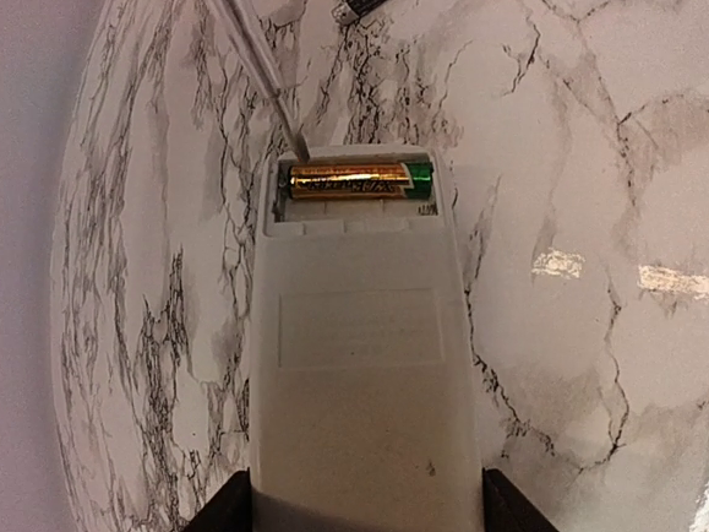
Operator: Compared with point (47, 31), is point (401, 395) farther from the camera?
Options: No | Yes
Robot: No
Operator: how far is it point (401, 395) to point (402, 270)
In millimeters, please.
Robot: 30 mm.
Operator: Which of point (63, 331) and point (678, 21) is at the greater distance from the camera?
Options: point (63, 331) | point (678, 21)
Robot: point (63, 331)
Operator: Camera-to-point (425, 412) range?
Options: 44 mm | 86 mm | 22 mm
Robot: 86 mm
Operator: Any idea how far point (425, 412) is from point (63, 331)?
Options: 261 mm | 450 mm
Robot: 450 mm
